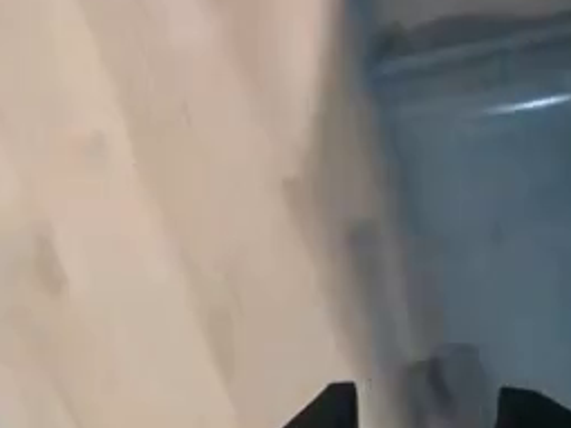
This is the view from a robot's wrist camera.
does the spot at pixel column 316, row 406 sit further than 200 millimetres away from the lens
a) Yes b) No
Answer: b) No
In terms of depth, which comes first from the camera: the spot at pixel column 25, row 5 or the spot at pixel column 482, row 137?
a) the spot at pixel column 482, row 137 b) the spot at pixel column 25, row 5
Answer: a) the spot at pixel column 482, row 137
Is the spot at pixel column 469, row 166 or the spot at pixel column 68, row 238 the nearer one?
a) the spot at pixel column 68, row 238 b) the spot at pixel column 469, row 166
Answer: b) the spot at pixel column 469, row 166
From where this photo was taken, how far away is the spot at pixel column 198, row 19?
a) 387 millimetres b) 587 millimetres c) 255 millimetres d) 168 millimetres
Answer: c) 255 millimetres
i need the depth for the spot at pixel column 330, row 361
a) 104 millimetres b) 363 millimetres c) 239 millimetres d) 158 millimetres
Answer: c) 239 millimetres
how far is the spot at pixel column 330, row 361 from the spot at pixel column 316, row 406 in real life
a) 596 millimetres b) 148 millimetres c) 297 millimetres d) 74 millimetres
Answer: b) 148 millimetres
